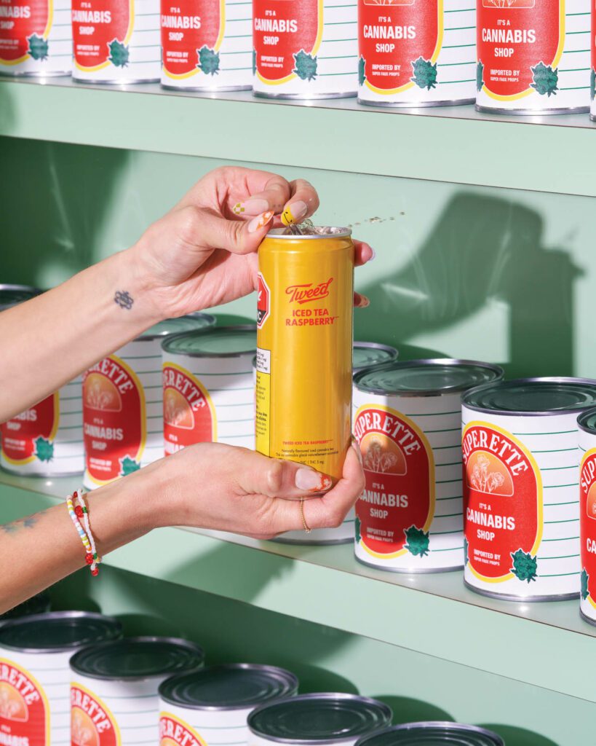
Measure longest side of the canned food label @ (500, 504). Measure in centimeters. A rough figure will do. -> ~10 cm.
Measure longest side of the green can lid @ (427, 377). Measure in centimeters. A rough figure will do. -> ~10 cm.
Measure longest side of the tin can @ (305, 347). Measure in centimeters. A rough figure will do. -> ~15 cm.
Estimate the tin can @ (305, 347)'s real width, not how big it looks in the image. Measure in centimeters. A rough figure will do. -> ~6 cm.
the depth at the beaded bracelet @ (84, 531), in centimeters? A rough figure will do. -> ~126 cm.
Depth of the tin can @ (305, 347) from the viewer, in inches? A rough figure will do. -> ~45 in.
